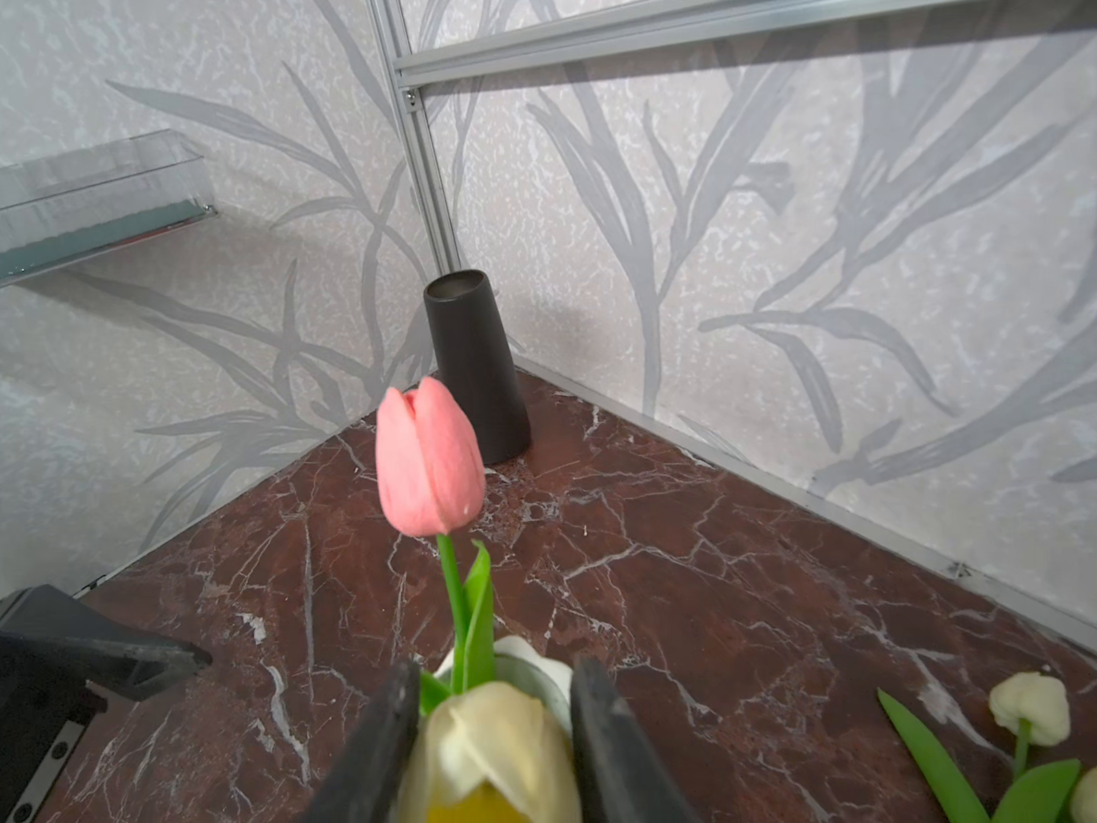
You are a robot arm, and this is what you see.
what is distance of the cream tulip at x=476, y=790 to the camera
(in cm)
I'd say 6.9 cm.

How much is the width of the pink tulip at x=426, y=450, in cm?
About 3.1 cm across.

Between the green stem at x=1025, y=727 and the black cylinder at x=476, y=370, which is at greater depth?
The black cylinder sits farther back.

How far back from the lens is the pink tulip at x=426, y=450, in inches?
That's 5.4 in.

